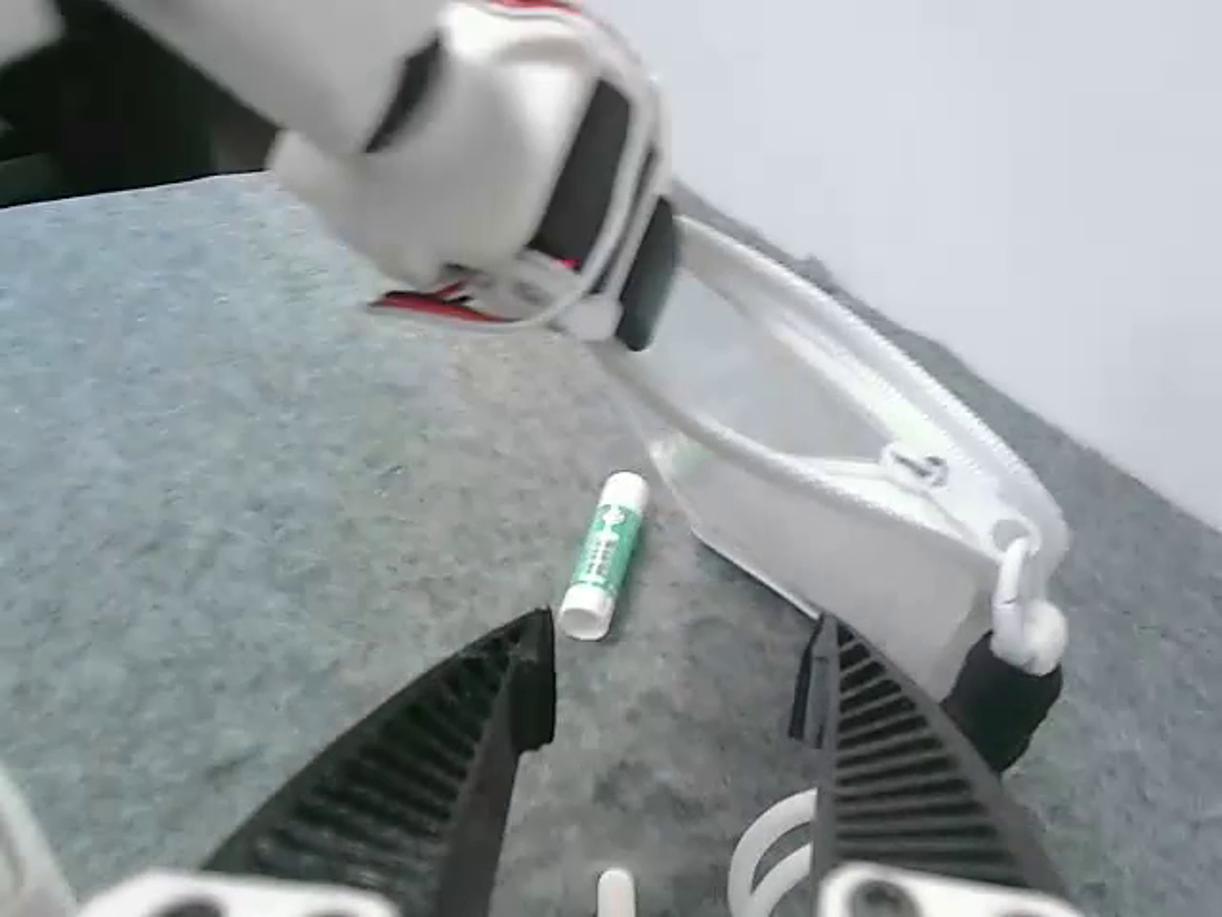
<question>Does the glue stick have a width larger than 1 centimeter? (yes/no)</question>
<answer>yes</answer>
